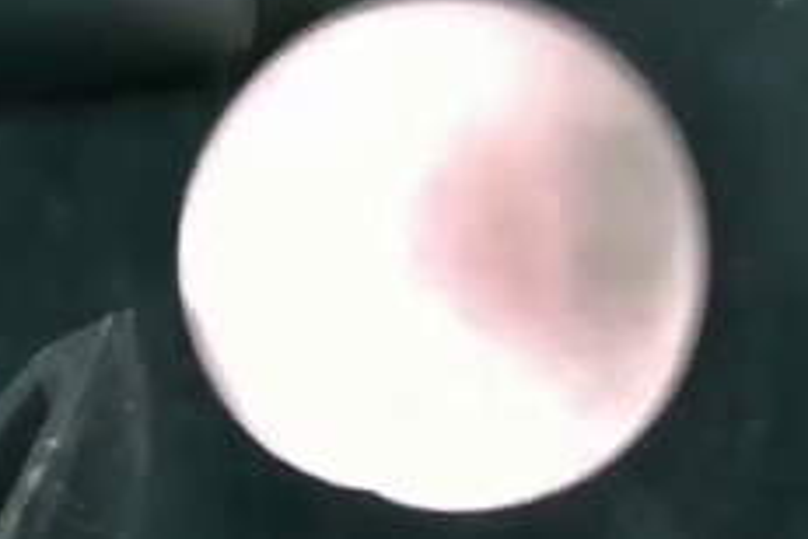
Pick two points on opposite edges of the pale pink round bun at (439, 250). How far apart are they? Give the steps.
True span: about 6.4 cm
Edge pixels: (180, 250), (704, 250)
Apparent span = 704 - 180 = 524 px
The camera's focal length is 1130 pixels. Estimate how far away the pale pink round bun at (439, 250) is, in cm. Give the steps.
Depth = focal length * true span / apparent span = 1130 * 6.4 / 524 = 13.8 cm
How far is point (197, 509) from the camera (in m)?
0.162
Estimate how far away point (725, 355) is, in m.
0.195
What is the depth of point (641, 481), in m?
0.190
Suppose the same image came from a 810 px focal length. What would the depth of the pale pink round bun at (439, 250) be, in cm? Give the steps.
Depth = focal length * true span / apparent span = 810 * 6.4 / 524 = 9.9 cm
